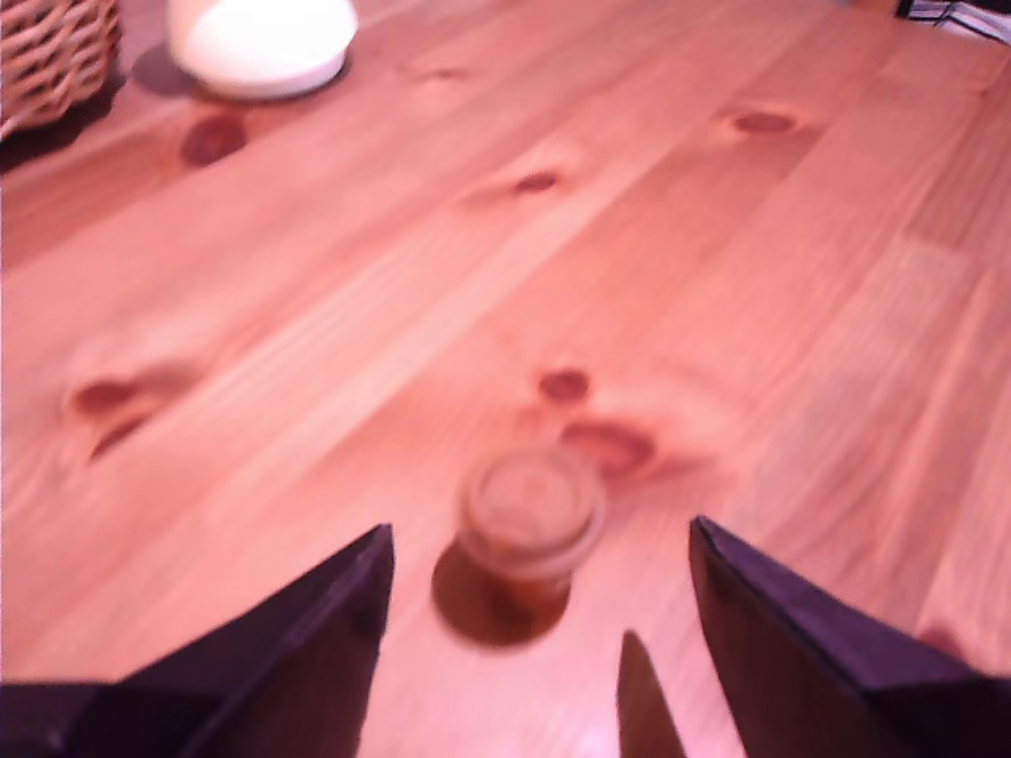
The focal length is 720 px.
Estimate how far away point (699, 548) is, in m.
0.123
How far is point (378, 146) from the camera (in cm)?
30.3
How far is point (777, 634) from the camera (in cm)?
9.4
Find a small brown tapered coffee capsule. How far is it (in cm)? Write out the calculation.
Pixel: (531, 504)
Endpoints: (464, 481), (587, 553)
Apparent span = √((587 − 464)² + (553 − 481)²) = 143 px
Actual span ≈ 2.9 cm
Depth = focal length × actual span ÷ apparent span = 720 × 2.9 ÷ 143 = 14.6 cm
